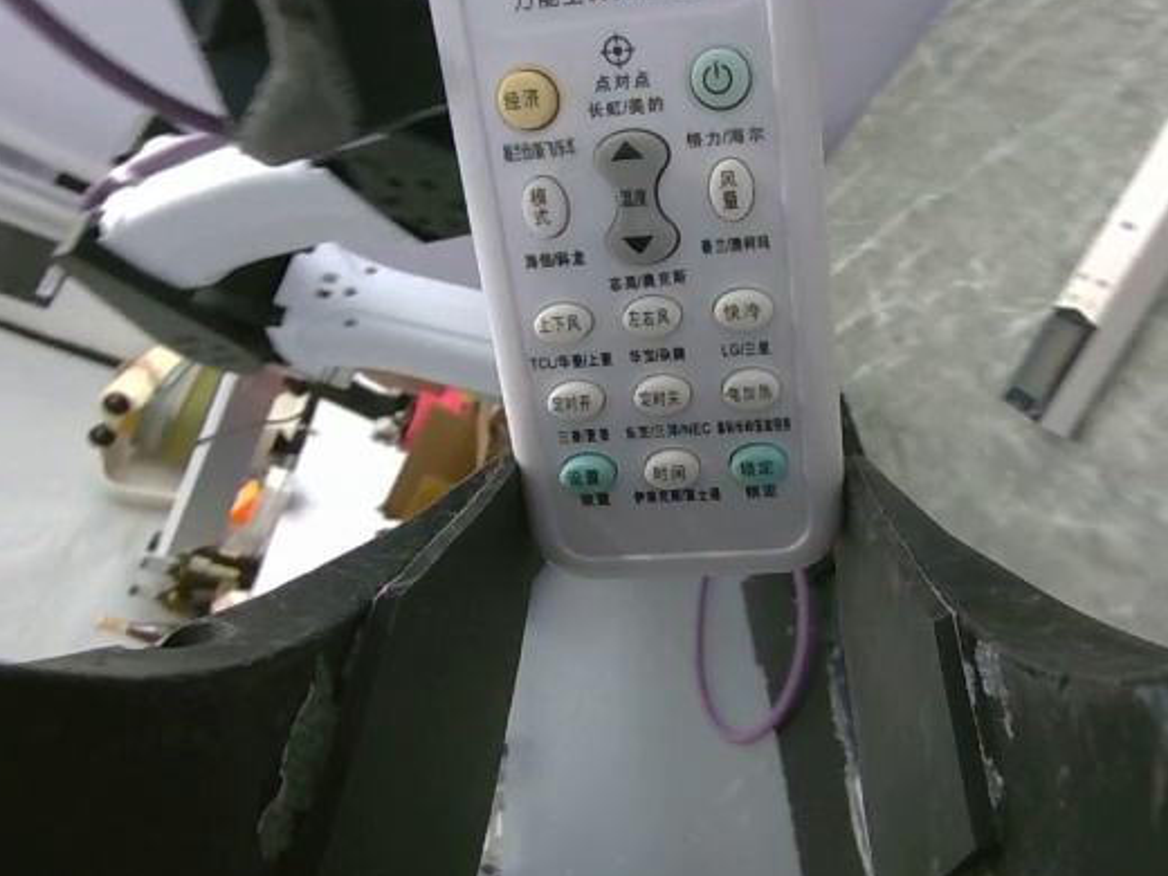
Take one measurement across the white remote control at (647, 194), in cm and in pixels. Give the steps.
Real span: about 4.7 cm
Edges: (471, 206), (820, 184)
Apparent span = sqrt((820 - 471)^2 + (206 - 184)^2) = 350 px
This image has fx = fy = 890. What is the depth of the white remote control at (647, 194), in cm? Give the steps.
Distance from the camera = focal length * real span / apparent span = 890 * 4.7 / 350 = 12.0 cm
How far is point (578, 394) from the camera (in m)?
0.127
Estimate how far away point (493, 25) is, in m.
0.112
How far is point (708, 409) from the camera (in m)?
0.128
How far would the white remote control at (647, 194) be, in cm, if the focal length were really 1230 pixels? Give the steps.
Distance from the camera = focal length * real span / apparent span = 1230 * 4.7 / 350 = 16.5 cm
